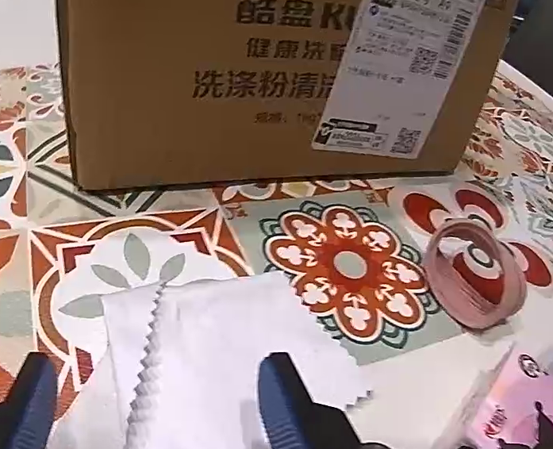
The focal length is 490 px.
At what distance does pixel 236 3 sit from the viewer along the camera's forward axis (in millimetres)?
178

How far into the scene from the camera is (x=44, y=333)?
156 mm

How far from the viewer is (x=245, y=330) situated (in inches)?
6.83

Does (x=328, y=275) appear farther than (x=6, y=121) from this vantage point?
No

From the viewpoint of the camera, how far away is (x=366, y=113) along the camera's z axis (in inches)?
9.44

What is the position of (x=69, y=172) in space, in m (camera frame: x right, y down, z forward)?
(-0.102, -0.027, 0.227)

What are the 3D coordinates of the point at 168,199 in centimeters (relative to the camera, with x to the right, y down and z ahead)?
(-5.1, -1.2, 22.6)

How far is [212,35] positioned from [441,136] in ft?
0.50

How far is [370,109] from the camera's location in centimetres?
23.8

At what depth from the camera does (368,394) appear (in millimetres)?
168

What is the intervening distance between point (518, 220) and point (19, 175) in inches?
11.38

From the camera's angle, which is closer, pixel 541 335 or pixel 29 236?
pixel 29 236

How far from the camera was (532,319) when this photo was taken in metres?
0.22

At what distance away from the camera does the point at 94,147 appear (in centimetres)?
19.9

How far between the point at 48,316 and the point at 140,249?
0.05 meters

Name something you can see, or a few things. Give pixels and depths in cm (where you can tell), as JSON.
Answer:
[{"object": "white zigzag-edged cloth", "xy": [194, 334], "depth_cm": 16.8}, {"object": "pink Kuromi tissue pack", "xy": [535, 430], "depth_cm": 13.4}, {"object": "coiled pink elastic band", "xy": [475, 274]}, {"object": "open brown cardboard box", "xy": [242, 32], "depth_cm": 18.7}]

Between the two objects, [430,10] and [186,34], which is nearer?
[186,34]

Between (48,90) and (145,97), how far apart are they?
14.4 cm
